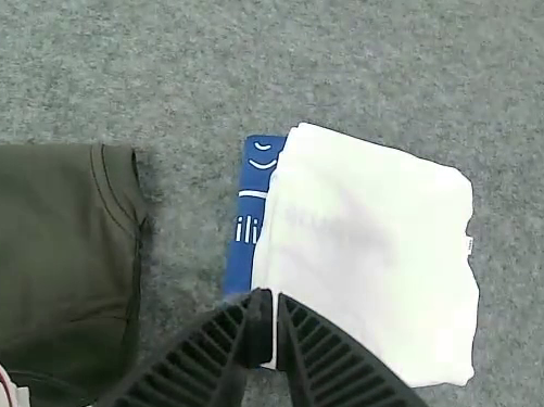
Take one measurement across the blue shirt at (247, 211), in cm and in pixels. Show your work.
Physical size ≈ 12.0 cm
Opposite edges: (229, 293), (266, 135)
Apparent size = √((266 - 229)² + (293 - 135)²) = 162 px
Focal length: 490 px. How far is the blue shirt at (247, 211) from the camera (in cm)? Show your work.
Distance = focal length · physical size / apparent size = 490 · 12.0 / 162 = 36.3 cm
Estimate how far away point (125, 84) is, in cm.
37.3
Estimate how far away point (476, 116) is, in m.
0.467
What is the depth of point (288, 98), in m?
0.412
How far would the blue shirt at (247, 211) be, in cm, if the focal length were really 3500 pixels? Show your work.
Distance = focal length · physical size / apparent size = 3500 · 12.0 / 162 = 259.3 cm
